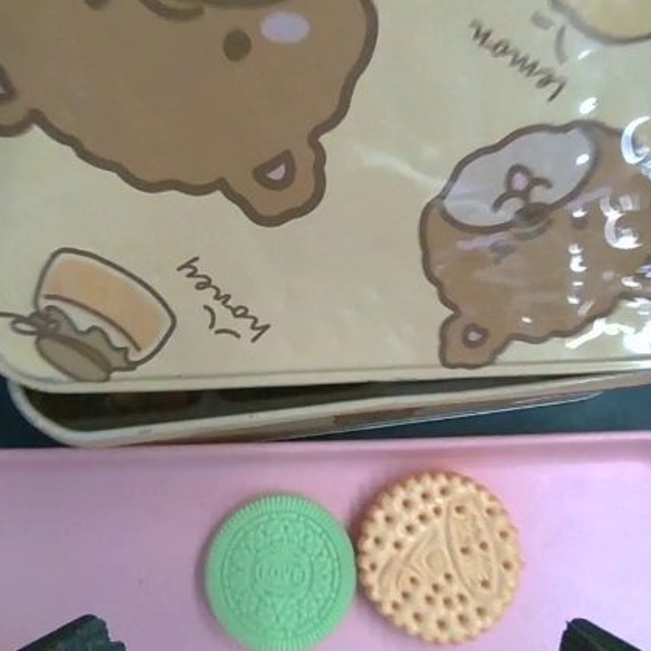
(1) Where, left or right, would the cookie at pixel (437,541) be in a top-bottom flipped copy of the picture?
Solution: right
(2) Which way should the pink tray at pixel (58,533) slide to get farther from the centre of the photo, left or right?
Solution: left
